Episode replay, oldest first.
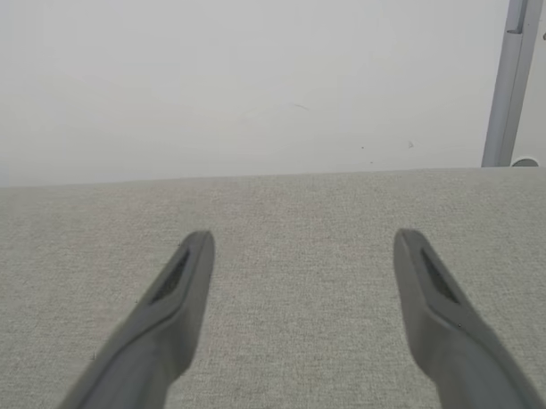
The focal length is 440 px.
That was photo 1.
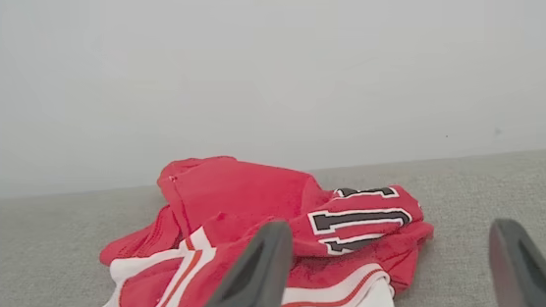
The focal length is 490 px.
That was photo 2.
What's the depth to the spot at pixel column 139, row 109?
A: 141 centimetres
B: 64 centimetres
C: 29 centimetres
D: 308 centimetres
B
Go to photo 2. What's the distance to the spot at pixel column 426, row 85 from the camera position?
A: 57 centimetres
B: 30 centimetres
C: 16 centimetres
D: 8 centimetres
A
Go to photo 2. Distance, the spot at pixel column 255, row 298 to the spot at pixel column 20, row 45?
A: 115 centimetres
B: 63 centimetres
B
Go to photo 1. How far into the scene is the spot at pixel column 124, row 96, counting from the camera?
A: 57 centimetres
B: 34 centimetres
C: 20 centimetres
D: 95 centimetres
A
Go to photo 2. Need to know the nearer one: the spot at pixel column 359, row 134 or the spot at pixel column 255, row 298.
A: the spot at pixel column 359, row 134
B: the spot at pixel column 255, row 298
B
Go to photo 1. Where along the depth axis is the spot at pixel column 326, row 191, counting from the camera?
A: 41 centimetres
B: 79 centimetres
A
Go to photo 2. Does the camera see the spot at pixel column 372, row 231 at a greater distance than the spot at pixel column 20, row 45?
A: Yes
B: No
B
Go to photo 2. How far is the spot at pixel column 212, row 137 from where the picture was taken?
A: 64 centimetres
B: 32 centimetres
A
